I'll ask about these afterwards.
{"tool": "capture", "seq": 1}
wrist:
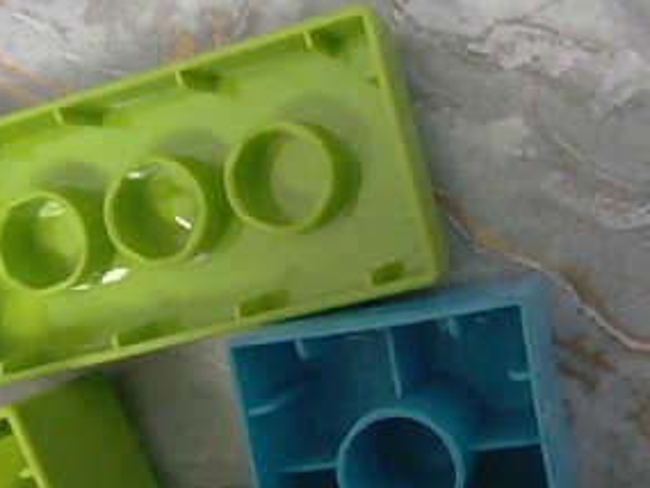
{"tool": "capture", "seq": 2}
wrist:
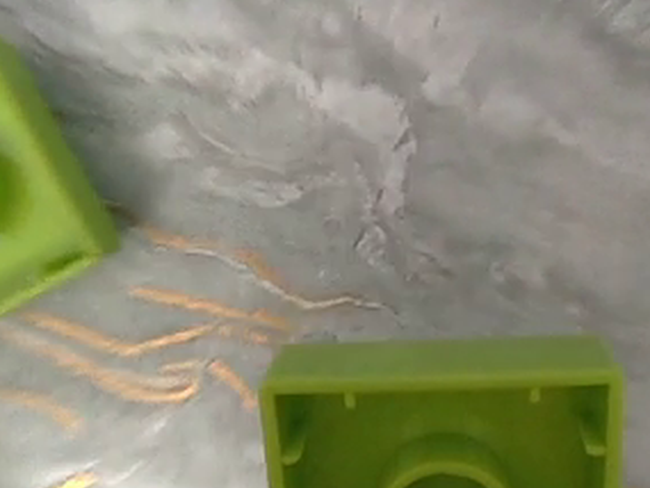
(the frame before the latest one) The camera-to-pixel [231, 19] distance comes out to 12 centimetres.
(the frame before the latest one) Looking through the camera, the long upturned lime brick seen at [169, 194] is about 11 centimetres away.
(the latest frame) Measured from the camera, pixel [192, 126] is 12 centimetres away.
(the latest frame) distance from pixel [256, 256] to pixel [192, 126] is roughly 2 centimetres
